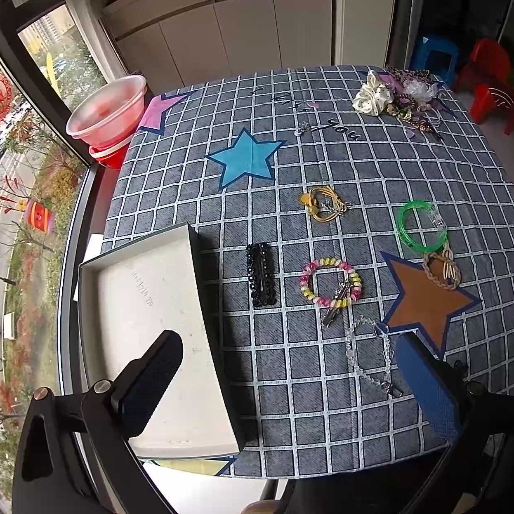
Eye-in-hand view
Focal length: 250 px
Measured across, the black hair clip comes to 3 cm.
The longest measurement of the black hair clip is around 8 cm.
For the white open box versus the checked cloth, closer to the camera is the white open box.
